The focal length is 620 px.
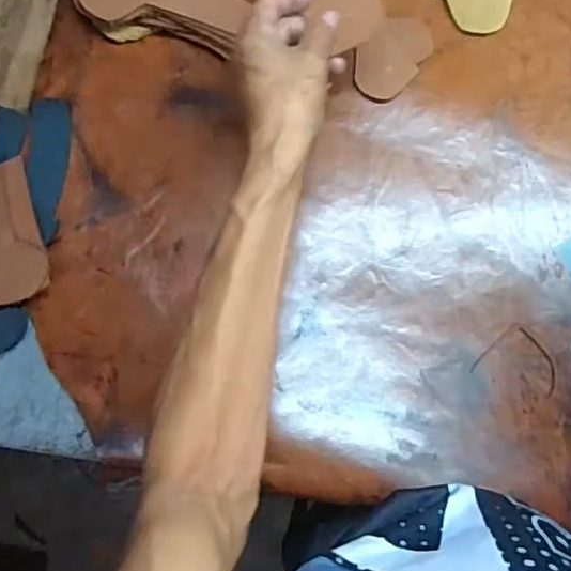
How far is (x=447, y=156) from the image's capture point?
0.53m

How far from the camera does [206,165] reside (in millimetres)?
532

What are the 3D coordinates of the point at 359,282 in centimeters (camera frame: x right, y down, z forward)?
(6.4, -0.2, 52.0)

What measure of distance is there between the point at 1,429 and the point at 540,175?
49.6 centimetres

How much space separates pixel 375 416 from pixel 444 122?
0.26 metres

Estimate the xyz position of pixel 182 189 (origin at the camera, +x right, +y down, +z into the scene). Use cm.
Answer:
(-8.7, -8.2, 53.1)

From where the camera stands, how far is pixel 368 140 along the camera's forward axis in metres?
0.54

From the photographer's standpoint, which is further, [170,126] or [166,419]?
[170,126]

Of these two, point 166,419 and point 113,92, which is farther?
point 113,92

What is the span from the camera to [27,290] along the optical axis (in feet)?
1.62

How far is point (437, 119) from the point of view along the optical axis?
0.53 metres

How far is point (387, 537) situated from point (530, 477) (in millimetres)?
141

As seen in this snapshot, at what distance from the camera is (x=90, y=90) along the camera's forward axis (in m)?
0.54

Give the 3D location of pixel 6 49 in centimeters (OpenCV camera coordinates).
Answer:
(-24.6, -21.0, 55.9)

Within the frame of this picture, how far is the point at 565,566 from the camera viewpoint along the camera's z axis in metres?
0.37

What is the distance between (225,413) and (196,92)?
29.9 centimetres

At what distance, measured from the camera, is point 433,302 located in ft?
1.69

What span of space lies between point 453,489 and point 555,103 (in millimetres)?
343

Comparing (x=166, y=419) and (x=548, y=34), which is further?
(x=548, y=34)

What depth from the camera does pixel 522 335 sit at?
1.674 ft

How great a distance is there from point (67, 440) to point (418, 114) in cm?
40.2
